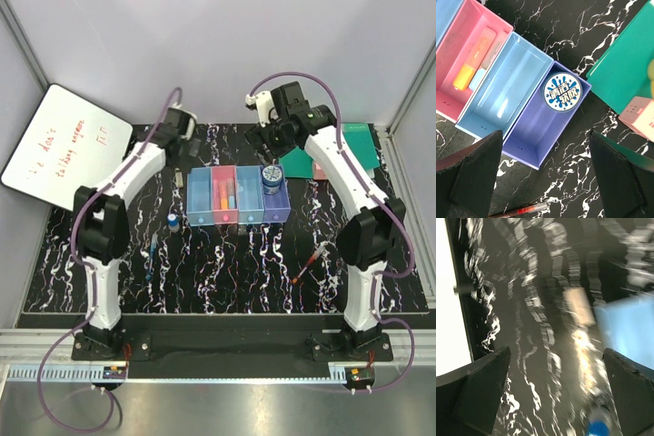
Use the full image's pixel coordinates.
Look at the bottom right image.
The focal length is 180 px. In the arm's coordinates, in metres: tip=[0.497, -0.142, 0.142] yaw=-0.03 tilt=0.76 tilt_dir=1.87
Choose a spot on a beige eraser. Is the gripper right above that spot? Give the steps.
Beige eraser: at (579, 306)
Spot straight below the gripper: (582, 329)
Offset right in the image ≈ -0.004 m
Offset up in the image ≈ 0.034 m
Image right, in the arm's axes = (cos(yaw), sin(yaw)) = (cos(-0.03), sin(-0.03)) = (1.000, -0.030)
Image up, in the arm's axes = (-sin(yaw), cos(yaw)) = (0.030, 1.000)
Move = offset right × image right + offset up × image up = -0.004 × (1.000, -0.030) + 0.034 × (0.030, 1.000) = (-0.003, 0.034) m
Goal = tip + move = (0.497, -0.142) + (-0.003, 0.034) = (0.494, -0.108) m
Length of the move = √((-0.003)² + 0.034²) = 0.034 m
Lined up (within 0.02 m)? 0.034 ≥ 0.02, so no
